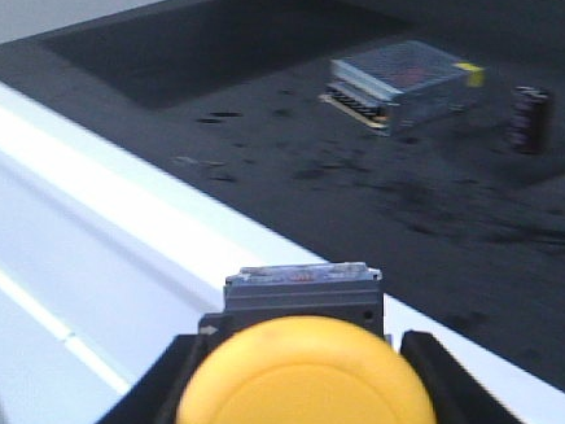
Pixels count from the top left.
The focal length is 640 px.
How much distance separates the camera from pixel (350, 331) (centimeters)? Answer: about 9.7 centimeters
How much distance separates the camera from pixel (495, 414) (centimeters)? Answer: about 8.7 centimeters
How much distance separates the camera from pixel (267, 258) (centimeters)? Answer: about 40.2 centimeters
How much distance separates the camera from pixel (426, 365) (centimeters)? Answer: about 10.1 centimeters
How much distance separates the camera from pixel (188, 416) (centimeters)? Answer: about 8.9 centimeters
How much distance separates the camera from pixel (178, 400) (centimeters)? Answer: about 9.2 centimeters
